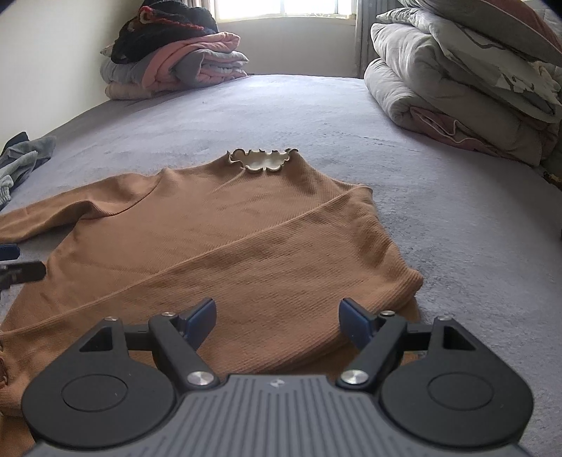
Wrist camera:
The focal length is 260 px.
quick q: the grey-lilac bed at pixel (351, 123) under 400 mm from the cam? Return JSON. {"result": false}
If I'm looking through this camera, how far away is the spot at pixel (292, 357)? Report lengths in mm. Return JSON. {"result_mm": 137}
Judging from the image, how far is the spot at pixel (132, 147) from the grey-lilac bed at pixel (351, 123)? Report lengths in mm. Return JSON. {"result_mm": 463}
Can you tell me whether the spot at pixel (453, 136) or the spot at pixel (269, 108) is closer to the camera? Return JSON. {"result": "spot at pixel (453, 136)"}
Given the spot at pixel (438, 216) and the spot at pixel (249, 340), return the one closer to the camera. Return JSON. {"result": "spot at pixel (249, 340)"}
